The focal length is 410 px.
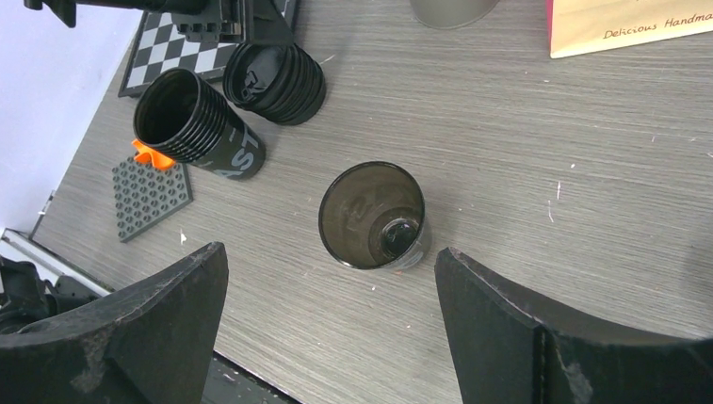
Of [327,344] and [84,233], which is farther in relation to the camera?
[84,233]

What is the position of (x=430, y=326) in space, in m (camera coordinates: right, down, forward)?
(0.067, 0.112, 0.368)

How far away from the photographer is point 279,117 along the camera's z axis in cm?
47.0

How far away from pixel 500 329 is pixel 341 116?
41.1cm

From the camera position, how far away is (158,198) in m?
0.544

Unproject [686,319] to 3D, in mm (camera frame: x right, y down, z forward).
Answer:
(240, 86, 303)

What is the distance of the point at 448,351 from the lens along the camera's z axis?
35.6 cm

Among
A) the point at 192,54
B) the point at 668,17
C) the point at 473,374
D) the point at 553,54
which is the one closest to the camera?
the point at 473,374

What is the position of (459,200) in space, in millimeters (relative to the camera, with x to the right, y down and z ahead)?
(98, -2, 395)

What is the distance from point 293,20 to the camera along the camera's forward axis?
1.772ft

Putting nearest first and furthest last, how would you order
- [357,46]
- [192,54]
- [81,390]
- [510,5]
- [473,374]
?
1. [81,390]
2. [473,374]
3. [510,5]
4. [357,46]
5. [192,54]

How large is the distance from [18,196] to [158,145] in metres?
0.503

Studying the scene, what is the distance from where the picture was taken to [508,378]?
89 millimetres

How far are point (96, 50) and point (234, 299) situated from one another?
0.588 metres

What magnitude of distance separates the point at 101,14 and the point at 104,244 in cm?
44.4

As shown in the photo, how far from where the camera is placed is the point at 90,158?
0.648 m

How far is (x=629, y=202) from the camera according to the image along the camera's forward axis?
34.0 centimetres

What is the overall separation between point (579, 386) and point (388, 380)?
0.331 meters

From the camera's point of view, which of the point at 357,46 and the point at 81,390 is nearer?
the point at 81,390

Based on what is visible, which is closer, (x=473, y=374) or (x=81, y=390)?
(x=81, y=390)

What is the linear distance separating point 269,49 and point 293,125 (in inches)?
3.61

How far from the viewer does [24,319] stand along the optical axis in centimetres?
41.3

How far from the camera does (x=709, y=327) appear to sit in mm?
297
